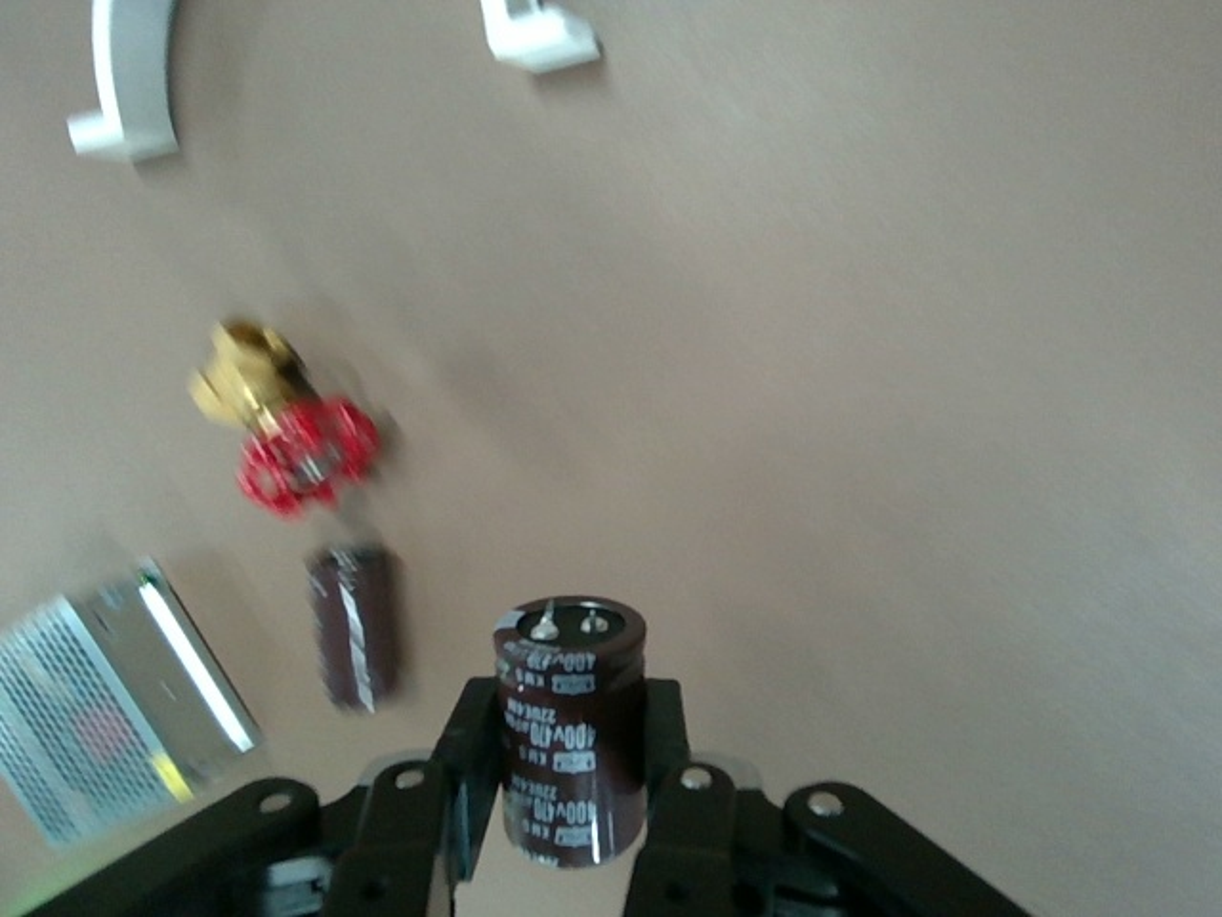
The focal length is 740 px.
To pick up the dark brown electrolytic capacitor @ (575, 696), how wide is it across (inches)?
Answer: 1.1in
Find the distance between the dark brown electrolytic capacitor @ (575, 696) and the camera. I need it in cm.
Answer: 13.4cm
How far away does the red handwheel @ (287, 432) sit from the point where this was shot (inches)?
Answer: 10.0in
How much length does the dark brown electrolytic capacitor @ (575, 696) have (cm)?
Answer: 5.2cm
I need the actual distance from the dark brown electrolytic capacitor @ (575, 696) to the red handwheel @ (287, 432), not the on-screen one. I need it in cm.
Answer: 16.8cm
